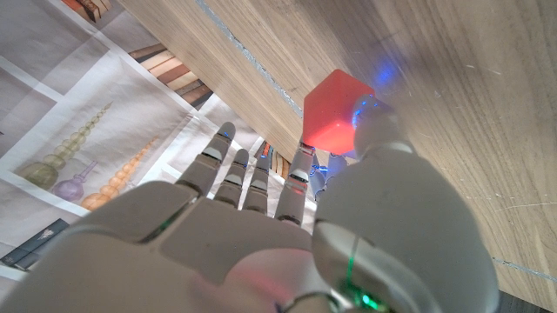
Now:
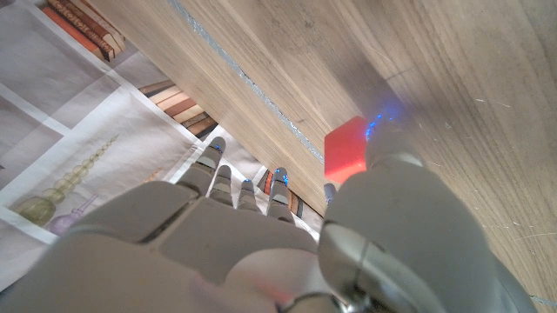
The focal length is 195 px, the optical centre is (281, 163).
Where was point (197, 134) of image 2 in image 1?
[193, 102]
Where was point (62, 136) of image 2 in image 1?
[55, 102]
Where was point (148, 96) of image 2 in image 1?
[139, 61]
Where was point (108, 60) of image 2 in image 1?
[94, 20]
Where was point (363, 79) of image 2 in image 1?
[353, 42]
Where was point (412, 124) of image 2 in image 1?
[402, 93]
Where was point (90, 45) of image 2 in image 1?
[73, 3]
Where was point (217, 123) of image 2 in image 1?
[212, 91]
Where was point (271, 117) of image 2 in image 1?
[264, 85]
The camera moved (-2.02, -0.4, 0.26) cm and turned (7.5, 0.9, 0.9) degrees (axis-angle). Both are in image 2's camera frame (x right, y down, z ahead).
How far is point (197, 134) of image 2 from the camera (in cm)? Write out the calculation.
In image 1: (193, 102)
Lens distortion: small
Without the rotation = (193, 102) rotated by (-7.5, -0.9, -0.9) degrees = (191, 130)
Disparity in x = 191 − 197 = -6 px, too small to triangulate
Depth by eye ≈ 52.6 cm
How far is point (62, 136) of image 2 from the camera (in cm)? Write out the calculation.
In image 1: (55, 102)
Lens distortion: small
Without the rotation = (55, 102) rotated by (-7.5, -0.9, -0.9) degrees = (54, 132)
Disparity in x = 54 − 62 = -8 px, too small to triangulate
Depth by eye ≈ 40.4 cm
